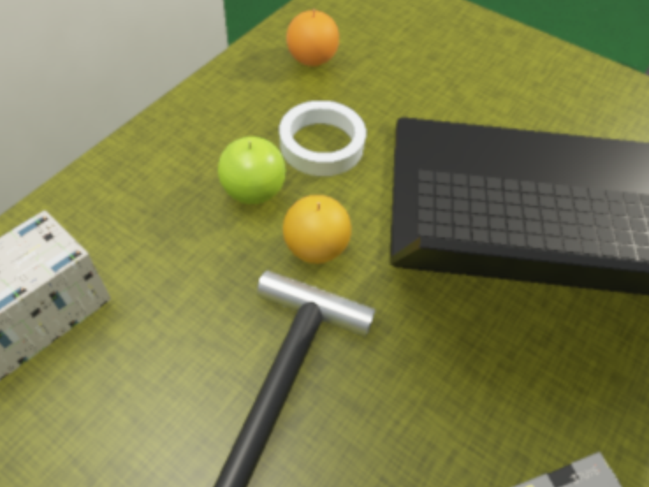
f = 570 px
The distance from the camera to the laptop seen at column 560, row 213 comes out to 62.2 centimetres.
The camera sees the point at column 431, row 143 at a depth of 67.7 centimetres.
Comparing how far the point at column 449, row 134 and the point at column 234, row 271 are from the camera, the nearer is the point at column 234, row 271.
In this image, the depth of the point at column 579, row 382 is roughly 52.2 centimetres.
